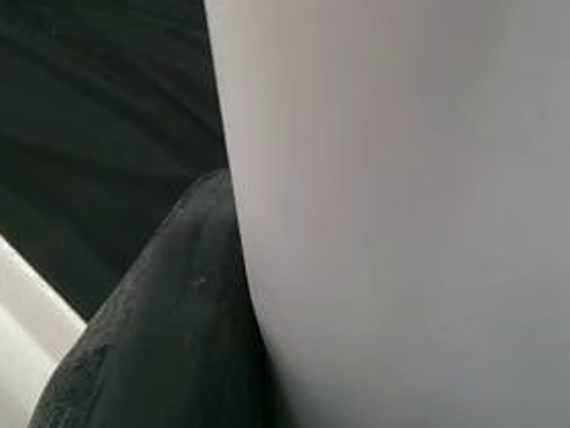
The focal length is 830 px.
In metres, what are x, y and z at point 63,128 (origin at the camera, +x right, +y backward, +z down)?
(-0.100, -0.385, -0.040)

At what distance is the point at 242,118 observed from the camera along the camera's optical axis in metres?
0.058

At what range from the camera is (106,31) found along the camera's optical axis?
0.441 m

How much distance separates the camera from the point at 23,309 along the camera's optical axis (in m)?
0.306

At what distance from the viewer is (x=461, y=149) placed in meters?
0.052

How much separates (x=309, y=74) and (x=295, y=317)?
20mm

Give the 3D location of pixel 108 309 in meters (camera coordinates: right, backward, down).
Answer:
(-0.014, -0.068, 0.007)

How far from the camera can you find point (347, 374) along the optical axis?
2.50 inches

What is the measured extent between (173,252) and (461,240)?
0.026 metres

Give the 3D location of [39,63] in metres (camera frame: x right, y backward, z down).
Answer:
(-0.119, -0.410, -0.074)

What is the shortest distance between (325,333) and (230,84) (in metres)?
0.020

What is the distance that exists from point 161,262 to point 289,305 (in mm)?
12

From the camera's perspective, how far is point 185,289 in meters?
0.066

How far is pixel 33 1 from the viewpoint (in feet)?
1.446

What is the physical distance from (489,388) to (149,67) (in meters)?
0.389

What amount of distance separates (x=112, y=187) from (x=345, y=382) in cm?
31.6

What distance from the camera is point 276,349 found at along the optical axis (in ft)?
0.222

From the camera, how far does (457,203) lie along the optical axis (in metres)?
0.053
